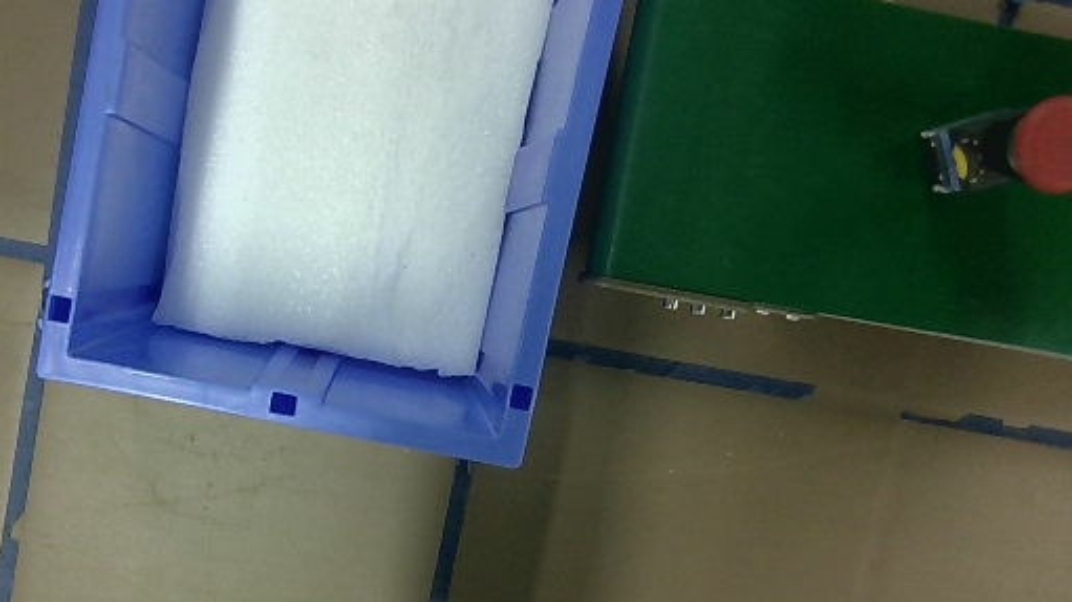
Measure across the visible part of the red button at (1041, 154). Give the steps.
Real size ≈ 3.7 cm
Edges: (1041, 101), (1041, 191)
Size in the image = 191 - 101 = 90 px
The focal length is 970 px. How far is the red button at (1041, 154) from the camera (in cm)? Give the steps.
Depth = focal length × real size / size in the image = 970 × 3.7 / 90 = 39.9 cm
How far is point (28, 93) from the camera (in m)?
0.51
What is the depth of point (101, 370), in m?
0.39
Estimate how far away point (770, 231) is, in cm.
46.1
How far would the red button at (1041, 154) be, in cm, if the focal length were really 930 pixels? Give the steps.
Depth = focal length × real size / size in the image = 930 × 3.7 / 90 = 38.2 cm
